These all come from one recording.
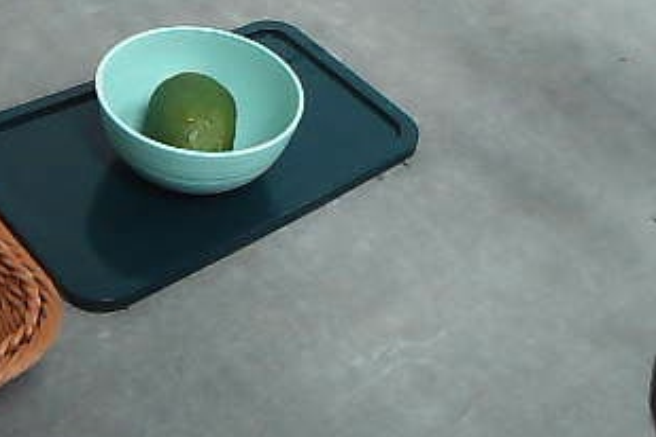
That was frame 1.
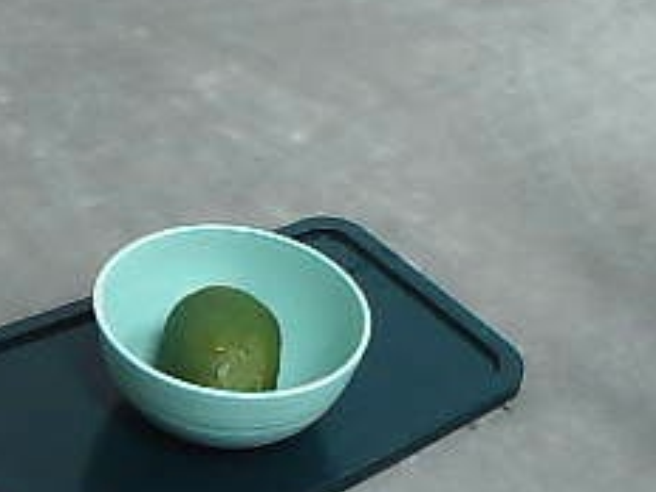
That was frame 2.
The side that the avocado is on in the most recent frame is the left.
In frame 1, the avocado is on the left.
